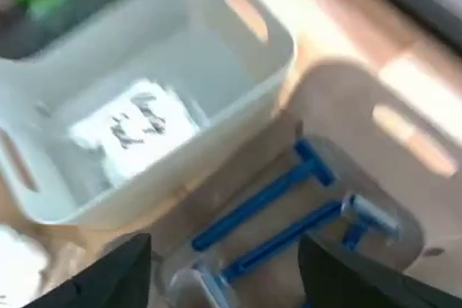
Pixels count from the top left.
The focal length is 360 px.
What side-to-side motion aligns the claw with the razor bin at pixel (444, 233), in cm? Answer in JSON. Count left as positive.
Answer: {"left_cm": -14.7}
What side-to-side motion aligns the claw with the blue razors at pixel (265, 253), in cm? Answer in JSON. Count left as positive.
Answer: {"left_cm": -3.6}
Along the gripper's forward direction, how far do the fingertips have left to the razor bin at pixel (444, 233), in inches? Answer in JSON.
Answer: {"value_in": 4.3}
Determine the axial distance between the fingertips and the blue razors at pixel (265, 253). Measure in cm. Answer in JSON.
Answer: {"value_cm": 12.6}
